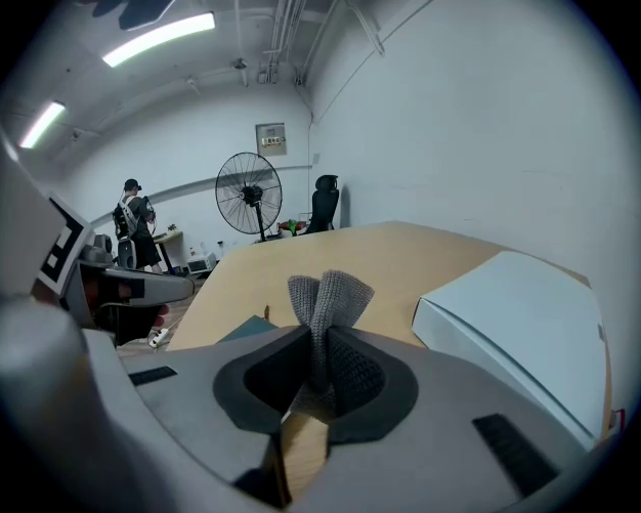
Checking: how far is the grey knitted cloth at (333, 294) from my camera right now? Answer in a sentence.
It's 11 cm away.
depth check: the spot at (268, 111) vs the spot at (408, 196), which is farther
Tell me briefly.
The spot at (268, 111), by depth.
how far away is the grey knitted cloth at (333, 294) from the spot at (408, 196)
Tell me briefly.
About 103 cm apart.
